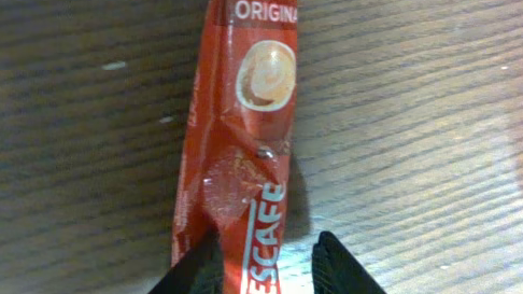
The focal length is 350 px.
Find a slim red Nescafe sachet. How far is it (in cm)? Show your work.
Location: (235, 159)
Edge pixels: (189, 120), (291, 127)
Size in pixels = sqrt((291 - 189)^2 + (127 - 120)^2) = 102 px
Physical size: about 2.4 cm
Distance = focal length * physical size / size in pixels = 350 * 2.4 / 102 = 8.2 cm
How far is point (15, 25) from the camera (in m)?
0.079
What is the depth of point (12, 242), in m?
0.085
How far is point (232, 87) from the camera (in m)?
0.079
